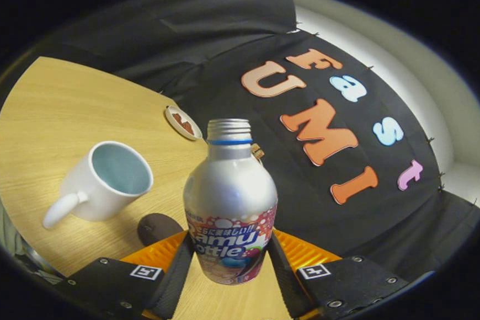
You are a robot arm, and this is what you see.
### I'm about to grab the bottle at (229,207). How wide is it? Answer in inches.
2.5 in

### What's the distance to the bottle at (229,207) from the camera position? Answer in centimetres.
10.3 cm

